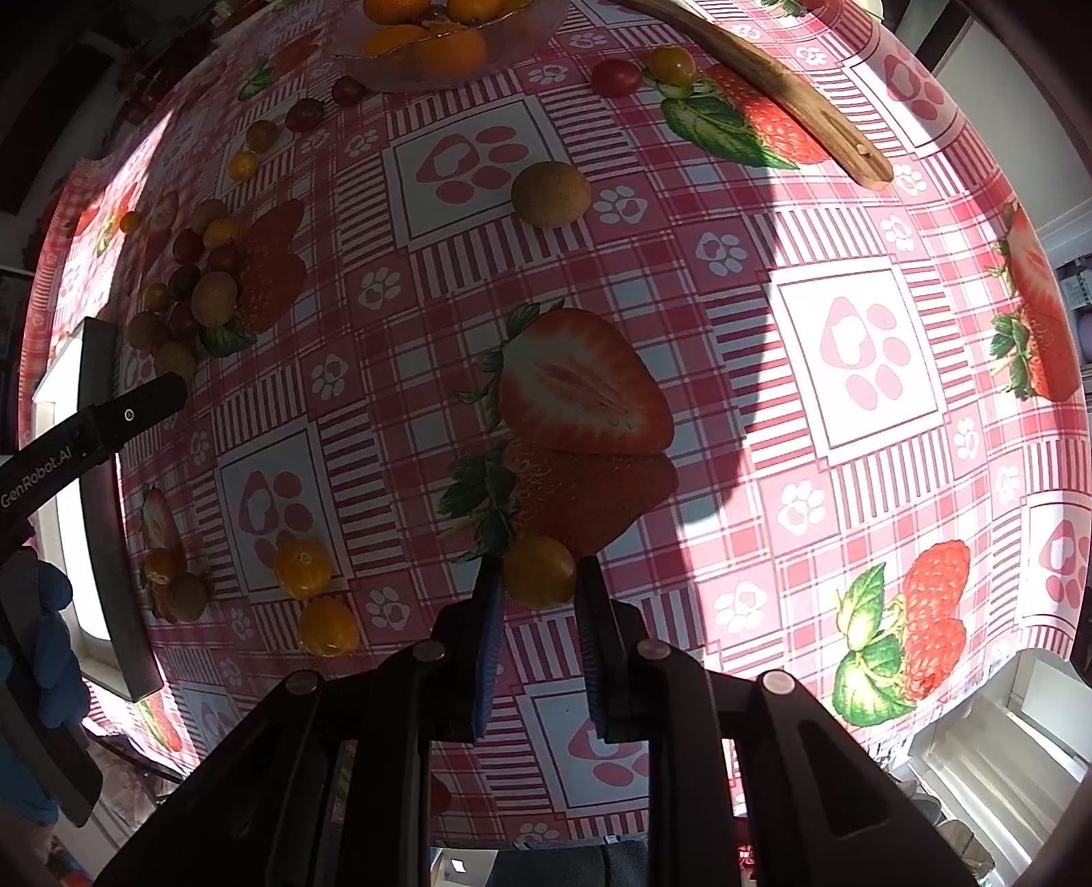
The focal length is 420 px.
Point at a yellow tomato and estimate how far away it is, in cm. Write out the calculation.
Pixel: (540, 568)
Opposite edges: (502, 571), (575, 571)
Apparent span = 575 - 502 = 73 px
Real span ~ 2.0 cm
Distance from the camera = focal length * real span / apparent span = 420 * 2.0 / 73 = 11.5 cm
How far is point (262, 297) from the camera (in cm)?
18.5
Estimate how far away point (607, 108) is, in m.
0.147
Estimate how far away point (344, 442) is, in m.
0.174
